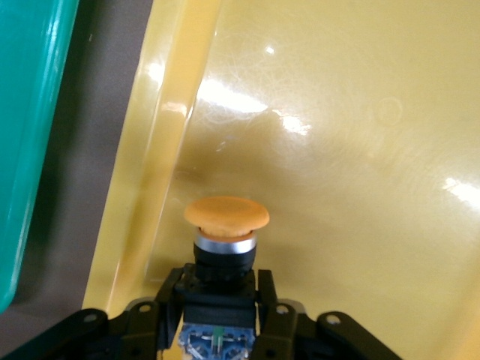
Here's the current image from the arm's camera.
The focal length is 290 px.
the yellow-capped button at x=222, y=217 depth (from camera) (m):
0.14
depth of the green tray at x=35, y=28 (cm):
15
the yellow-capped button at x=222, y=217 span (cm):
4
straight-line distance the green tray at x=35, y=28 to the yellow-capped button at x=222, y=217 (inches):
6
